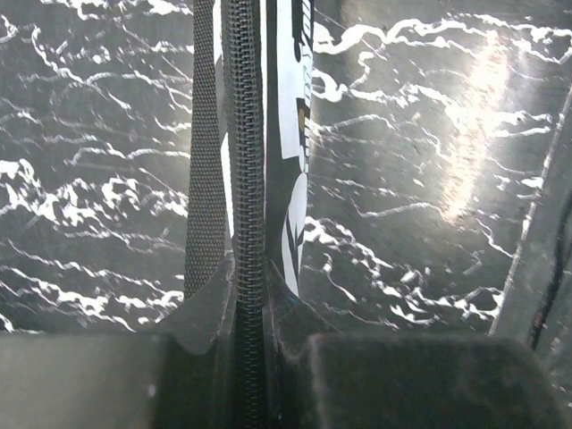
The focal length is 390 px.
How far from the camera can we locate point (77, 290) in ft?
1.375

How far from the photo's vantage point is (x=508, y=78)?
0.320 m

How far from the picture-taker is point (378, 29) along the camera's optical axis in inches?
13.05

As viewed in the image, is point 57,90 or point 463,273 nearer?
point 463,273

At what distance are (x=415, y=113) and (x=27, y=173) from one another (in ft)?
1.337

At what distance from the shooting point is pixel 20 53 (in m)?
0.395

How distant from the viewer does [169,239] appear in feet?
1.280

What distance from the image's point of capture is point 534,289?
1.117 ft

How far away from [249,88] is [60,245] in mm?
403

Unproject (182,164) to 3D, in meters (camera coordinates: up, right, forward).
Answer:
(0.049, -0.102, 0.377)

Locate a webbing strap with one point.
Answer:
(204, 160)

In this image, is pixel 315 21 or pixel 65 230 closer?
pixel 315 21

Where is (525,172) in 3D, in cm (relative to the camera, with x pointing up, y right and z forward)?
(3.3, 19.3, 32.6)

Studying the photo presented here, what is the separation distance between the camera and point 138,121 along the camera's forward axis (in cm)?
38.0

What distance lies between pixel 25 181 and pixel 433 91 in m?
0.428

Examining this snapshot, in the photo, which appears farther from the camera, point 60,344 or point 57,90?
point 57,90

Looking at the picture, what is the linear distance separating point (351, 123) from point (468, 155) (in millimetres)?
99

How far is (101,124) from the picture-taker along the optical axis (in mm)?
388
